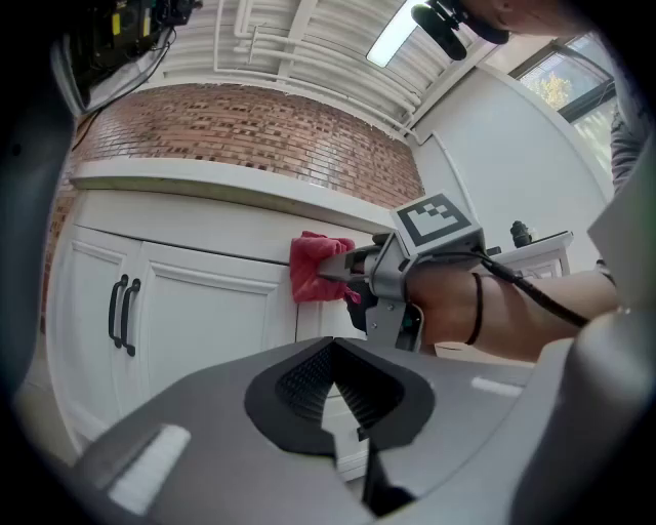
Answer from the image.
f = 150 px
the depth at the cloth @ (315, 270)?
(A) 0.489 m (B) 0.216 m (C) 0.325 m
B
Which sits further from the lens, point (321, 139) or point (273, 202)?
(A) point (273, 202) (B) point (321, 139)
B
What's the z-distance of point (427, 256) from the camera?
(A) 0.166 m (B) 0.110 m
B
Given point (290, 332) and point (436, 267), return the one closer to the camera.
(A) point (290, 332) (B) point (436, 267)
B
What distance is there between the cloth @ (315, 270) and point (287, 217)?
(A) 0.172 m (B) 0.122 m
B
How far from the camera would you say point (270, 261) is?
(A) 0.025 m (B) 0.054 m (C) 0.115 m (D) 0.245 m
D
